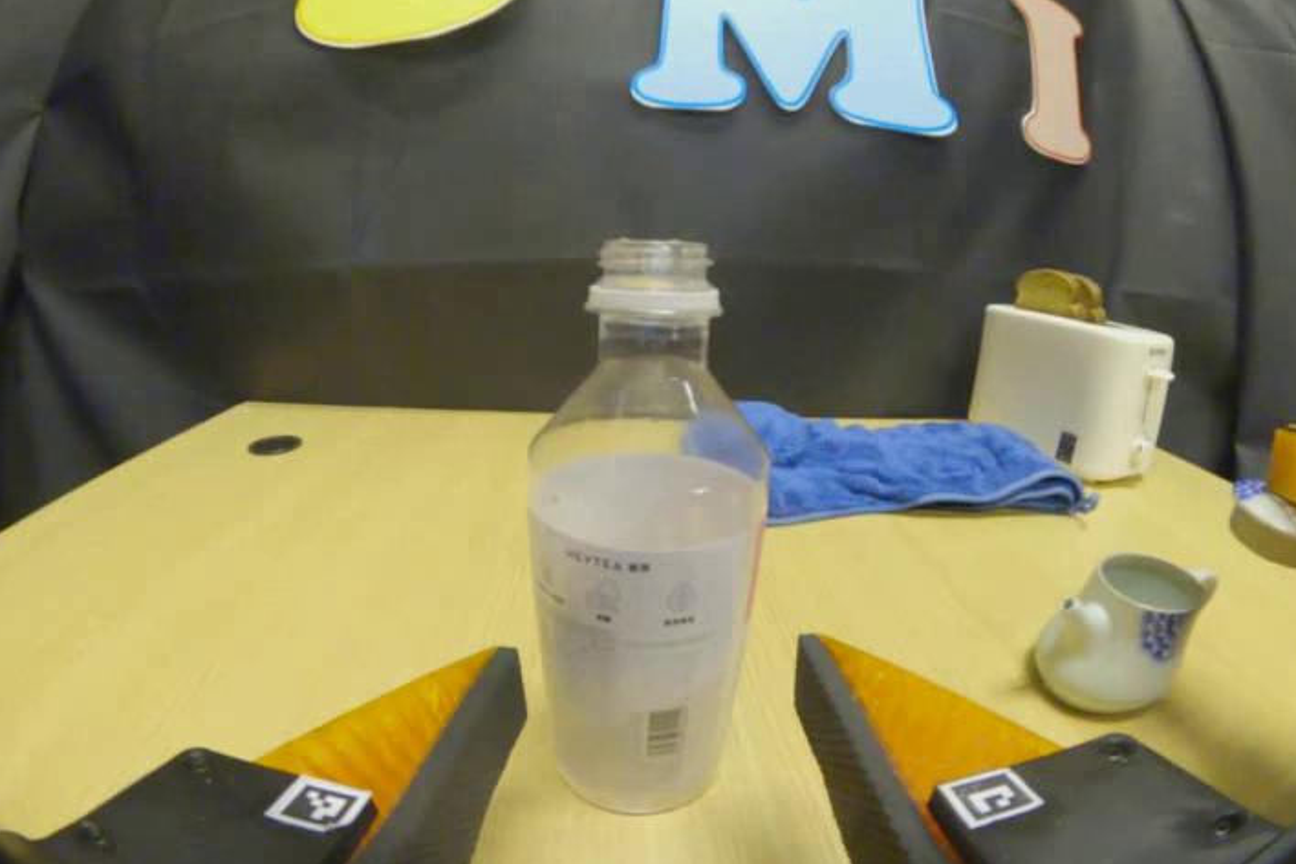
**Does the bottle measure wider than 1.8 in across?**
yes

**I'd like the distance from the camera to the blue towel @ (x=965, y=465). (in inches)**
17.7 in

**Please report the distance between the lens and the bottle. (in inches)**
5.1 in

